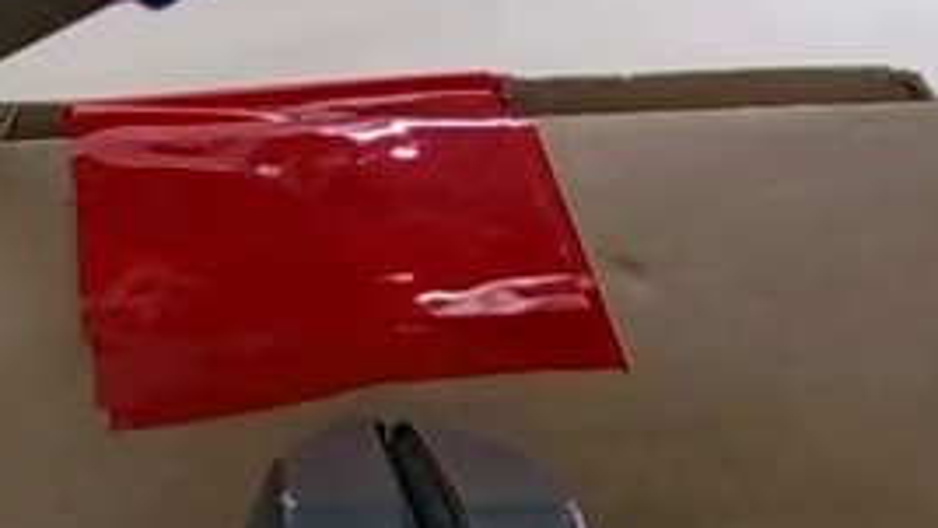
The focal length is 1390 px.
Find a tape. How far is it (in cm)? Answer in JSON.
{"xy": [337, 257], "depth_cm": 13.8}
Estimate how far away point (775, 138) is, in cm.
15.5
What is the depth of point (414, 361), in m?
0.13
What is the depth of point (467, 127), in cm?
15.3
